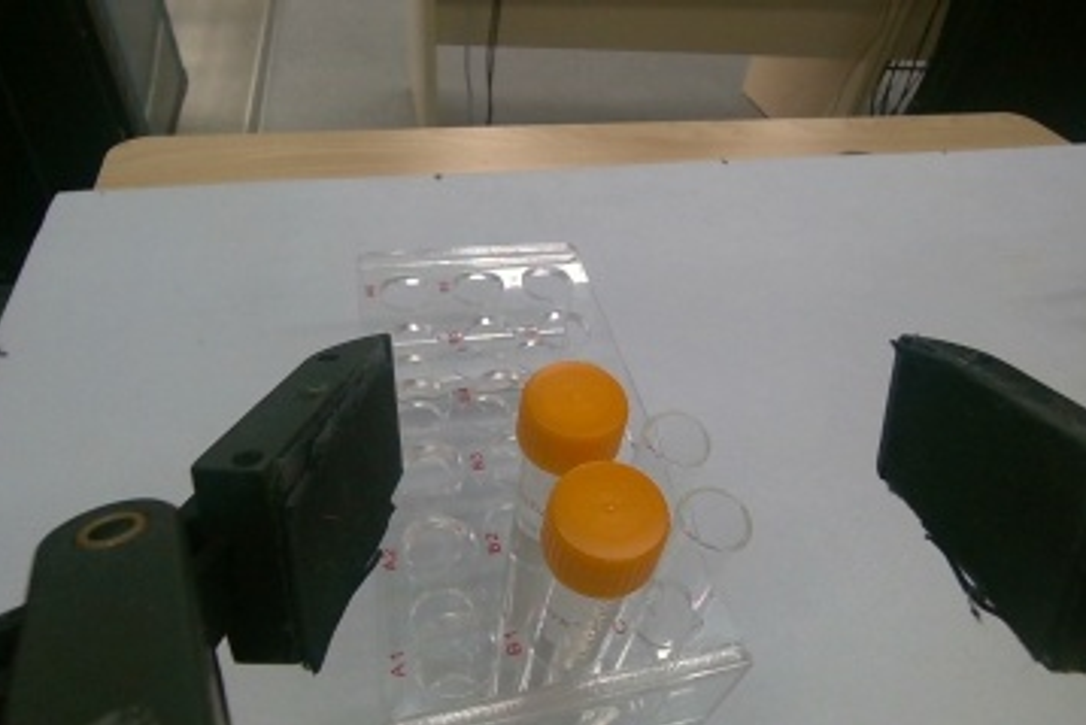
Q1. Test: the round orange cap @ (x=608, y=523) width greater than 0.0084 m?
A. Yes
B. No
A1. A. Yes

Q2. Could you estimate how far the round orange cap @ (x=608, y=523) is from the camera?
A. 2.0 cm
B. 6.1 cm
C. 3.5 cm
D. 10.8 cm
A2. D. 10.8 cm

